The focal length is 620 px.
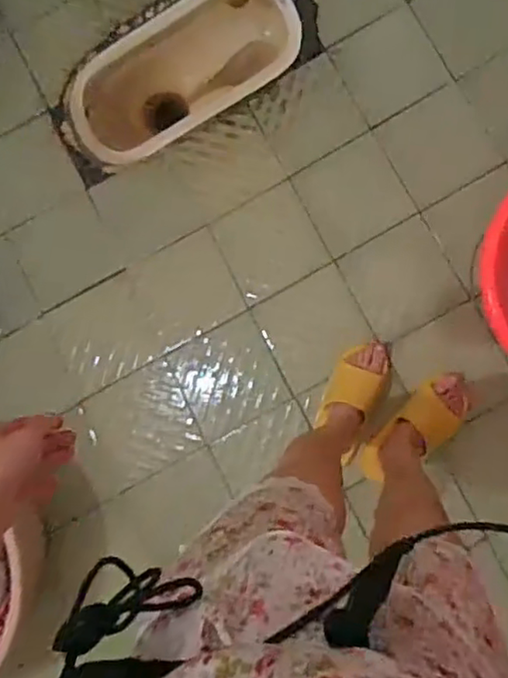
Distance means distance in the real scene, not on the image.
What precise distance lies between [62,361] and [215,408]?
33.4cm

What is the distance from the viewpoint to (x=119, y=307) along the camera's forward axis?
4.434 feet

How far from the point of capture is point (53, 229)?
4.619 feet

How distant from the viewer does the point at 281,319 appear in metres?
1.280

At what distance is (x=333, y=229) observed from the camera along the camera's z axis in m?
1.249

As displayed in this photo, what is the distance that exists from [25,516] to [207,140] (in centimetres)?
79.0

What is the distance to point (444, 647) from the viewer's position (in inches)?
17.93

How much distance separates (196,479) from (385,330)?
1.654 ft

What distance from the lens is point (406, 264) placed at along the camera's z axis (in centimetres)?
119.9

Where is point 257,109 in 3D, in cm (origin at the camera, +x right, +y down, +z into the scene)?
(0.7, -48.4, 126.2)

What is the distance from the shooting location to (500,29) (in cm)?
107.6

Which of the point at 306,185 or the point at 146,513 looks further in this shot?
the point at 146,513

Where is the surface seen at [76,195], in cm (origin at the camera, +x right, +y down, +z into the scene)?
(-38.5, -32.7, 142.0)

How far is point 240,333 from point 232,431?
0.617ft

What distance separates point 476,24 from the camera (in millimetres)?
1099

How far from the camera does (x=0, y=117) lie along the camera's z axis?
4.753 feet

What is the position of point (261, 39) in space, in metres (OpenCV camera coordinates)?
(0.014, -0.691, 1.353)

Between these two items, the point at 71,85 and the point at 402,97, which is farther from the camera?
the point at 71,85

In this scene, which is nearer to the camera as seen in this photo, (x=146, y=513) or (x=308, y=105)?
(x=308, y=105)

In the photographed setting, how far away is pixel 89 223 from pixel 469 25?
2.952 ft

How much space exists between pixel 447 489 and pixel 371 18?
935 mm
